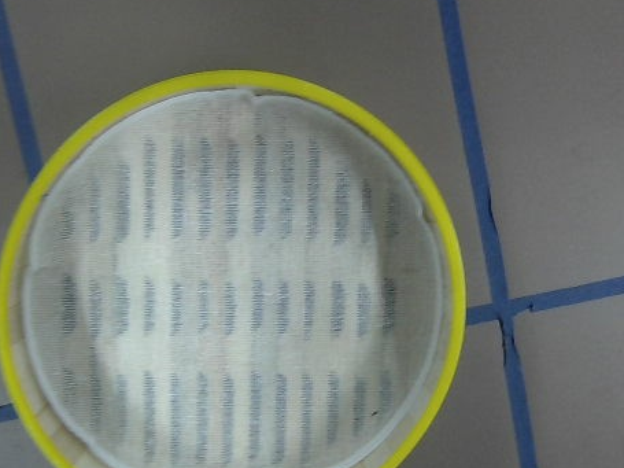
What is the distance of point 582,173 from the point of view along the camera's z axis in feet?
1.176

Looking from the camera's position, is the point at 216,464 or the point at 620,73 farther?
the point at 620,73

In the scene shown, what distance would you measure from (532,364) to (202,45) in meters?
0.256

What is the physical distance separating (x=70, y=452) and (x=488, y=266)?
0.242m

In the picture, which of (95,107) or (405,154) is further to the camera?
(95,107)

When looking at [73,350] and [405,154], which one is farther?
[73,350]

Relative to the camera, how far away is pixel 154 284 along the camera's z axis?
12.83 inches

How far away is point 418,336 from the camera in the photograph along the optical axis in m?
0.330

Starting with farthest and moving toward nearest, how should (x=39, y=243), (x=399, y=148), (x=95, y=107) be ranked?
1. (x=95, y=107)
2. (x=39, y=243)
3. (x=399, y=148)

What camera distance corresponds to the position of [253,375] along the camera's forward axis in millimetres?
331

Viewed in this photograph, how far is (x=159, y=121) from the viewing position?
0.316 metres

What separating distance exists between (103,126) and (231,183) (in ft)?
0.220

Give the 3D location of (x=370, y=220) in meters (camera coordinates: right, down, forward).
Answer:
(0.030, -0.007, 0.327)

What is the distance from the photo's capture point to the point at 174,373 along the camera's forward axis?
12.94 inches

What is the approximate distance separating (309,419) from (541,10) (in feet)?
0.829

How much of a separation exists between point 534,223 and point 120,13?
25.2 centimetres

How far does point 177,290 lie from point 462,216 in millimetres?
161

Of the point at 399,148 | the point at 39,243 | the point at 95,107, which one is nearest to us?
the point at 399,148

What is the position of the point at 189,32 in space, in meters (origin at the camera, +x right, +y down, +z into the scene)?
(-0.065, -0.107, 0.340)

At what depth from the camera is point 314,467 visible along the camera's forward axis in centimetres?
33.4

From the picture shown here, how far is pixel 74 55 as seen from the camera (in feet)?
1.110

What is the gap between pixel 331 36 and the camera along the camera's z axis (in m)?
0.345

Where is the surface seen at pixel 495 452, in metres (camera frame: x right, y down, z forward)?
(0.107, 0.127, 0.367)
